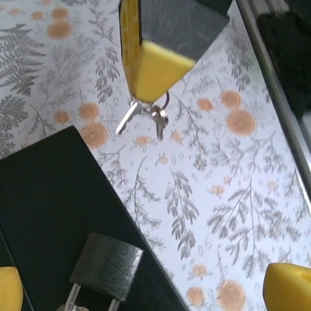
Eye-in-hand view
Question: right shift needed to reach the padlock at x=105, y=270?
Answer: no

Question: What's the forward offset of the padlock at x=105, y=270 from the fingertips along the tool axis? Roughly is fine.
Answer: 5 cm

